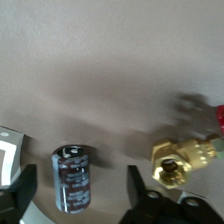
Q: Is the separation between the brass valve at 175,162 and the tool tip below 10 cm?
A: Yes
